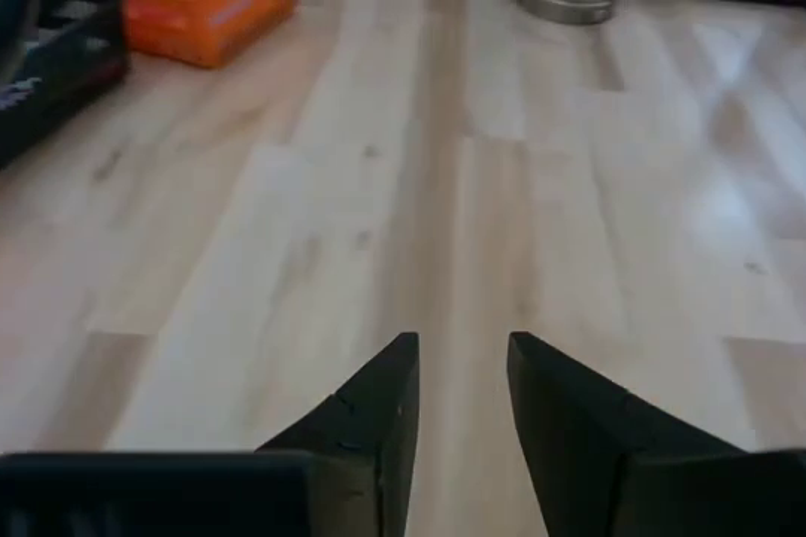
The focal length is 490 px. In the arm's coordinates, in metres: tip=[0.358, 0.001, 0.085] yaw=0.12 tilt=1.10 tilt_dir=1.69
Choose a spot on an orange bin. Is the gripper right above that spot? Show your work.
Orange bin: pixel (197, 32)
Spot straight below the gripper: (451, 500)
Error right in the picture ≈ -0.173 m
Error up in the picture ≈ 0.297 m
Picture right, in the arm's axes = (cos(yaw), sin(yaw)) = (cos(0.12), sin(0.12)) = (0.993, 0.120)
Picture up, in the arm's axes = (-sin(yaw), cos(yaw)) = (-0.120, 0.993)
Move = error right × picture right + error up × picture up = -0.173 × (0.993, 0.120) + 0.297 × (-0.120, 0.993) = (-0.207, 0.274) m
Target = tip + move = (0.358, 0.001) + (-0.207, 0.274) = (0.151, 0.275) m
Distance to move = √((-0.207)² + 0.274²) = 0.343 m
Lined up (within 0.02 m)? 0.343 ≥ 0.02, so no
